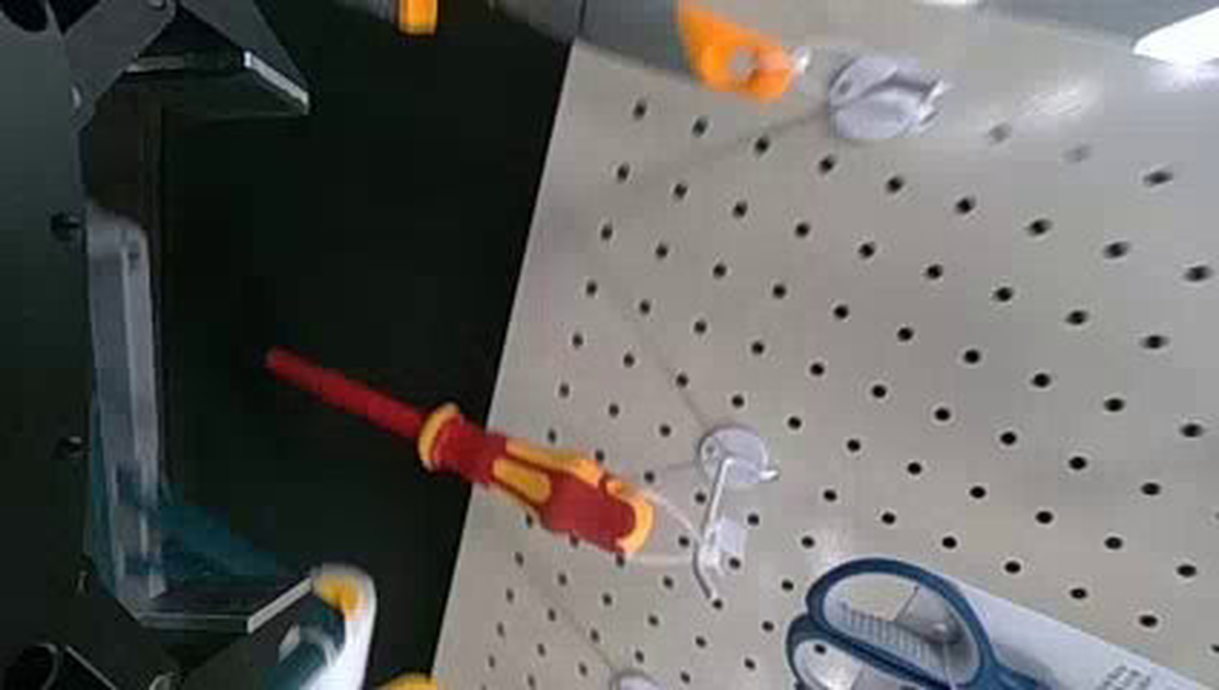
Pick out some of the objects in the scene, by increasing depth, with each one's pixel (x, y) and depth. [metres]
- orange and gray tool: [685, 38], 0.192 m
- blue-handled scissors: [964, 656], 0.212 m
- orange and gray tool: [567, 493], 0.237 m
- white pegboard: [981, 346], 0.267 m
- white pegboard hook: [737, 455], 0.311 m

